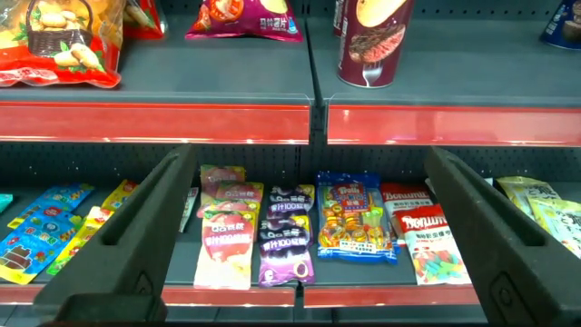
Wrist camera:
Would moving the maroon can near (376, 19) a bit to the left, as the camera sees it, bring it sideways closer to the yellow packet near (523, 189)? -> No.
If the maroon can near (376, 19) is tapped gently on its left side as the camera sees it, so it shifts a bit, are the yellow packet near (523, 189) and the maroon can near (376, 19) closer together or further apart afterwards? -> Closer together.
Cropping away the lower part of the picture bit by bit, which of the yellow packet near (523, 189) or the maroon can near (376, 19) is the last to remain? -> The maroon can.
